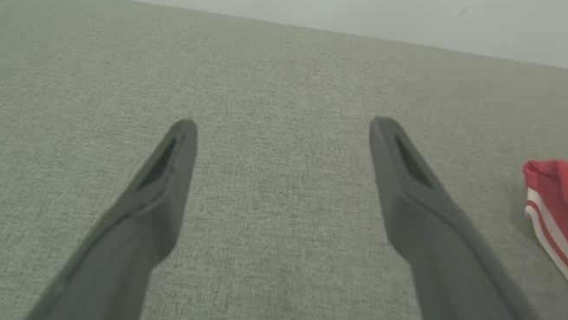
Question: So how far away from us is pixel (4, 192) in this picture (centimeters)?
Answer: 21.5 cm

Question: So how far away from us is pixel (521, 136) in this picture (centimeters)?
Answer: 31.5 cm

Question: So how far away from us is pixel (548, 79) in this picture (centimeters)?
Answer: 42.9 cm

